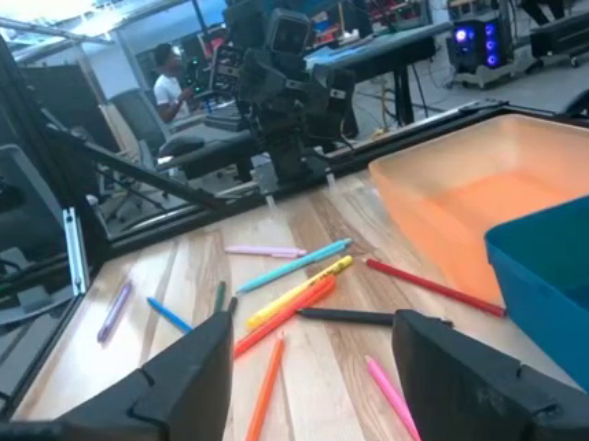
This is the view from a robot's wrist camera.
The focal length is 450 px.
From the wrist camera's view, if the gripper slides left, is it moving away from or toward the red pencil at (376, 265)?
away from
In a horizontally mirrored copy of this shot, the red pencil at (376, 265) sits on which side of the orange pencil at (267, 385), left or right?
left
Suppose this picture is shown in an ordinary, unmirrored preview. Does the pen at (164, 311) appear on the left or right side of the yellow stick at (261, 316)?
left
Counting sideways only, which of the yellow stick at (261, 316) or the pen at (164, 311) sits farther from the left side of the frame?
the yellow stick
